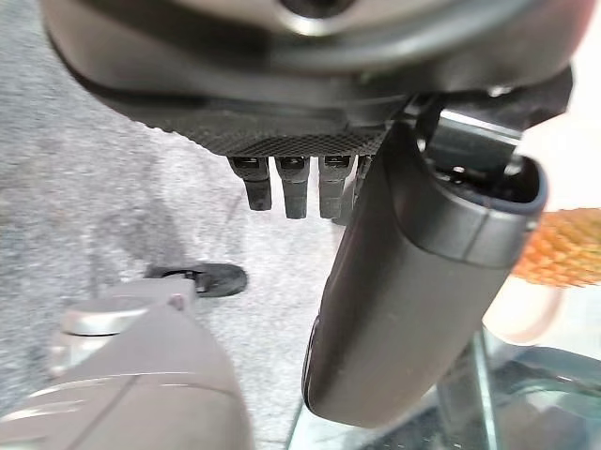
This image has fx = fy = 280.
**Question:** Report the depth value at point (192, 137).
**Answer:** The camera is 6.9 cm from point (192, 137).

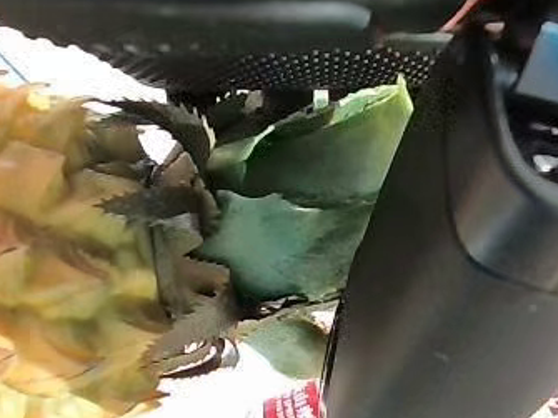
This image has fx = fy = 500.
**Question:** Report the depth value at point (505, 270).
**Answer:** The camera is 5.4 cm from point (505, 270).

